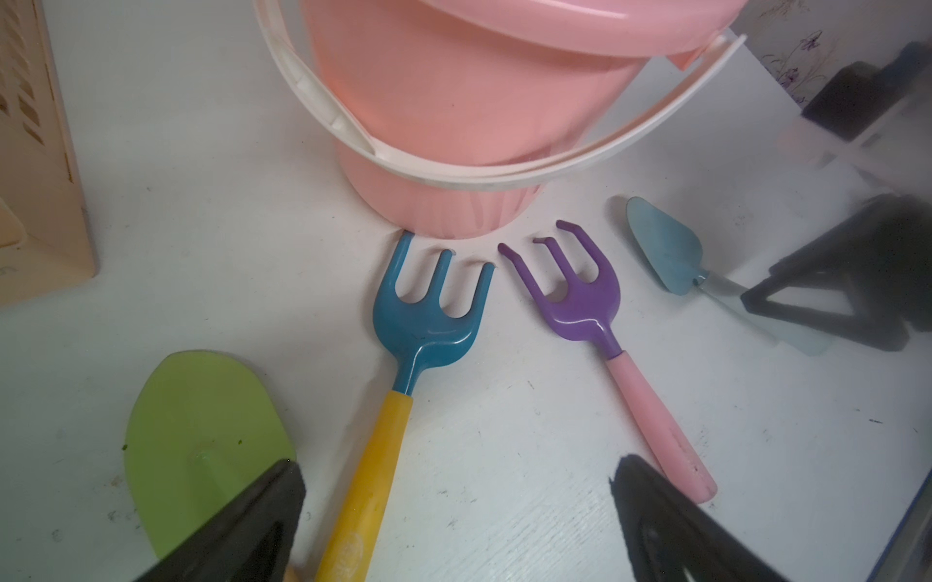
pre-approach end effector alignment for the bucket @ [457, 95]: left: 0 centimetres / up: 9 centimetres
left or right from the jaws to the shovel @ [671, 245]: right
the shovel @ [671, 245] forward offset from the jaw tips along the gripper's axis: 22 centimetres
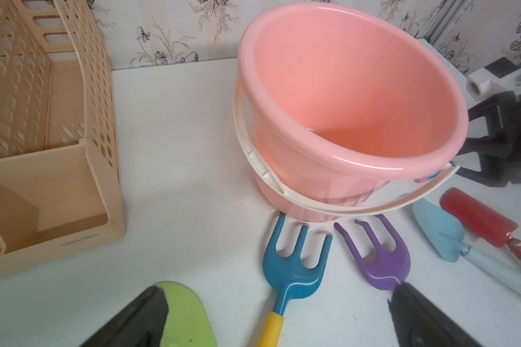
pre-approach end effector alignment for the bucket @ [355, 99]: right: 11 centimetres / up: 1 centimetre
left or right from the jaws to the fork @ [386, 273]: right
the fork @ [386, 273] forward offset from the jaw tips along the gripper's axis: 14 centimetres
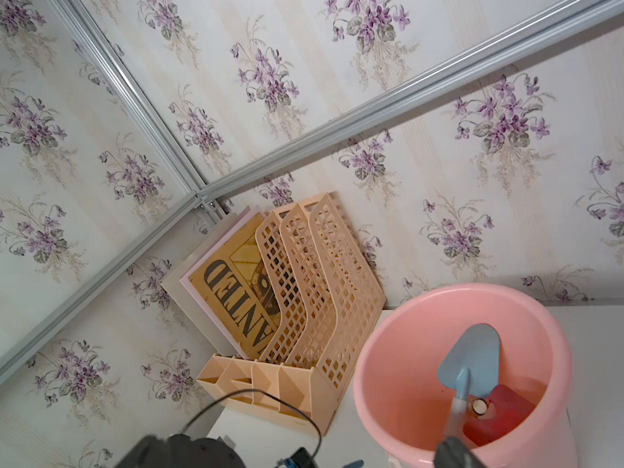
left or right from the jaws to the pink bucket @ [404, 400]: right
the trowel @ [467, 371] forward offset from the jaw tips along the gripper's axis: 27 centimetres
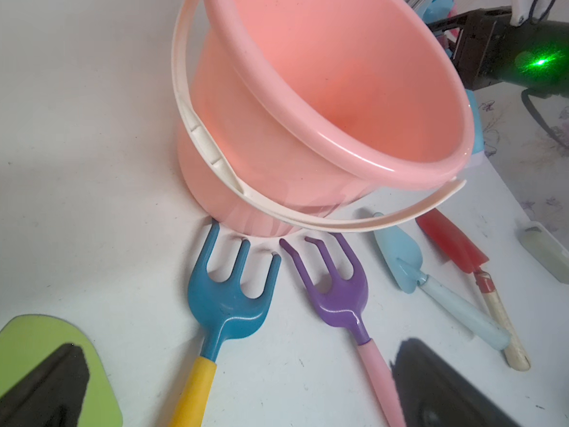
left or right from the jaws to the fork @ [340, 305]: right
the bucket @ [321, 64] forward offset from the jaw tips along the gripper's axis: 28 centimetres
